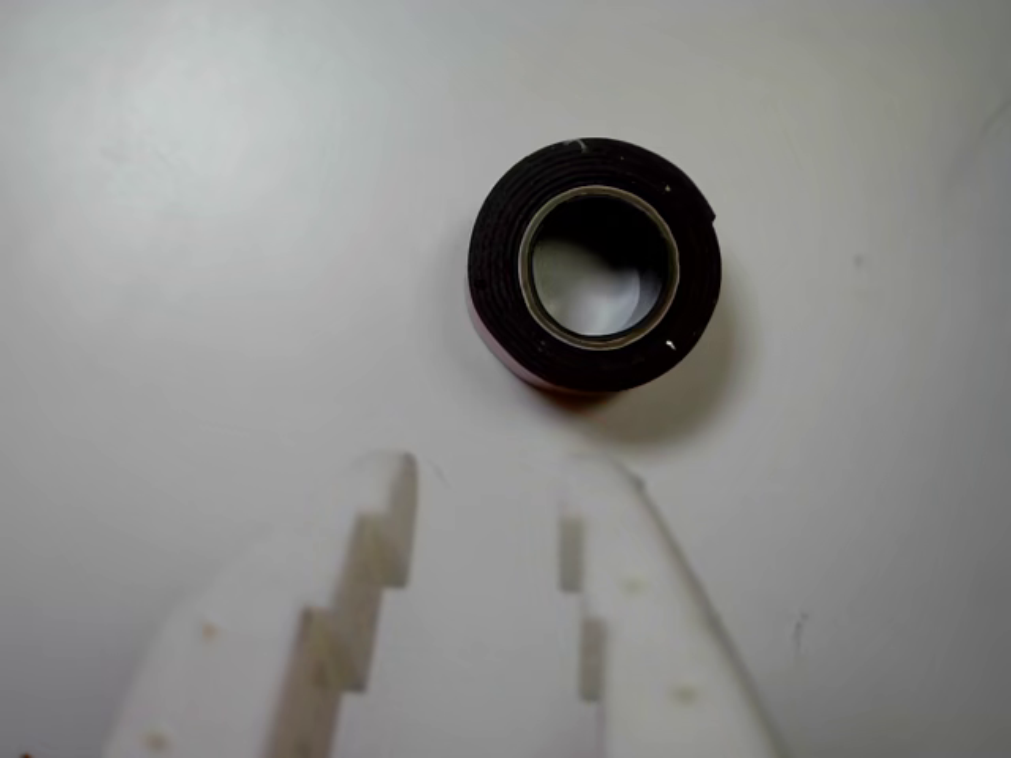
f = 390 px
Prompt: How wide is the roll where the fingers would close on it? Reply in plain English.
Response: roughly 10.1 cm

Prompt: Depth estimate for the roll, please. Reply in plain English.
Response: Looks like 15.2 cm.

